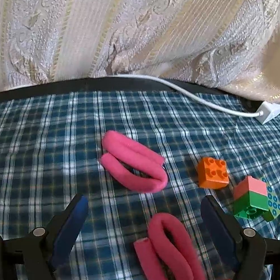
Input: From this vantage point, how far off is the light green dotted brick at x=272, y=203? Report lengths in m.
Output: about 0.165 meters
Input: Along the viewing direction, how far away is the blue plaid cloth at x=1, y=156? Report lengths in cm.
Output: about 16.2 centimeters
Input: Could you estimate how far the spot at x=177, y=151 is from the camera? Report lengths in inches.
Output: about 8.4 inches
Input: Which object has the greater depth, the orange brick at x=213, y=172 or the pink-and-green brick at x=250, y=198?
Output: the orange brick
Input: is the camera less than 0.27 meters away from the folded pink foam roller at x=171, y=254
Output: yes
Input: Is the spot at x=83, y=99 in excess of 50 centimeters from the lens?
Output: no
